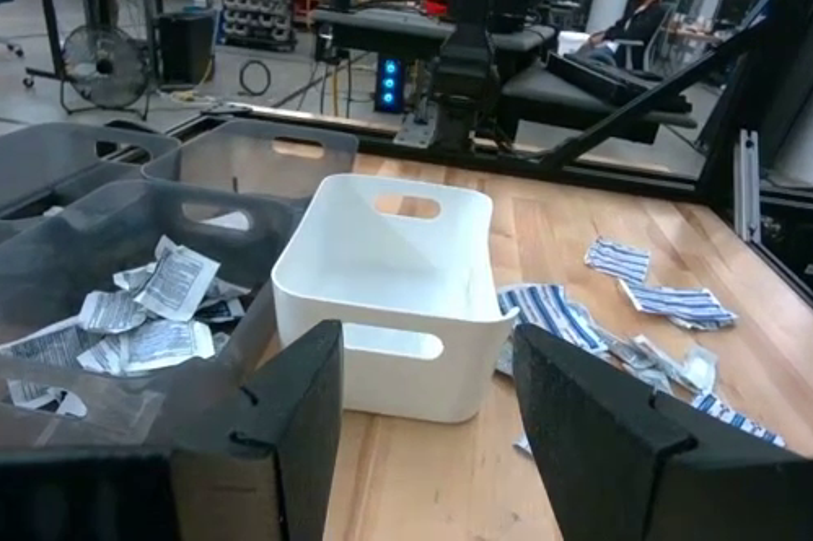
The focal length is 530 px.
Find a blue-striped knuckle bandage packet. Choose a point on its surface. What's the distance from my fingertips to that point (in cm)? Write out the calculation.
Where the fingertips would meet: pixel (434, 344), depth ≈ 11.0 cm
Blue-striped knuckle bandage packet: pixel (615, 258), depth ≈ 54.3 cm
Ahead = object depth - fingertip depth = 54.3 - 11.0 = 43.3 cm
Right of the fingertips ≈ 22.7 cm
Down from the fingertips ≈ -1.3 cm
Straight-line distance = √(ahead² + right² + down²) = √(43.3² + 22.7² + (-1.3)²) = 48.9 cm
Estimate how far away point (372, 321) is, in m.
0.28
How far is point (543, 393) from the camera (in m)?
0.09
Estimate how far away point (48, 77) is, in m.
3.44
